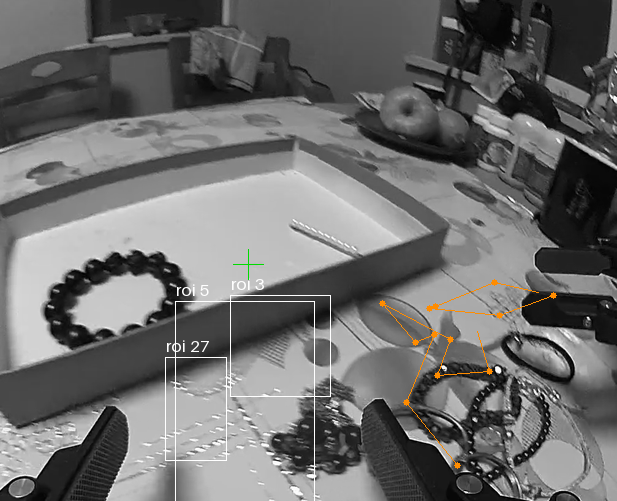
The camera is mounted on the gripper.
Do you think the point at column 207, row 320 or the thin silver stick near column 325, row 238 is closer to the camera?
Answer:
point at column 207, row 320
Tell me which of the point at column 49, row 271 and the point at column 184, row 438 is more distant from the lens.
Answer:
point at column 49, row 271
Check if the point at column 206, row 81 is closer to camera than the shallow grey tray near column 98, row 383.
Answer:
no
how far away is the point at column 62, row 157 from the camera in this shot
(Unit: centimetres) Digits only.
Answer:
40.6
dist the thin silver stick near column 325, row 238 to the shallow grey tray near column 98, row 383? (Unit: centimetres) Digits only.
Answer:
18.7
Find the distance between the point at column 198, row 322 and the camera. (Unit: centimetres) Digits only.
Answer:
15.6
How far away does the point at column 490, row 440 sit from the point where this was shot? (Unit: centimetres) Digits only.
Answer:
15.0
